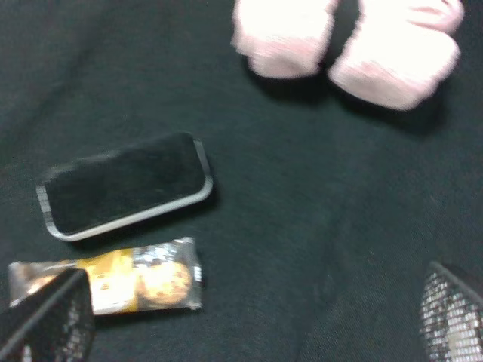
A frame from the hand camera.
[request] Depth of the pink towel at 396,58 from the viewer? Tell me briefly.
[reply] 14.7 inches, roughly.
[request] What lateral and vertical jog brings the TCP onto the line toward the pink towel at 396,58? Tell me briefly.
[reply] Shift 5.1 inches right and 0.8 inches up.
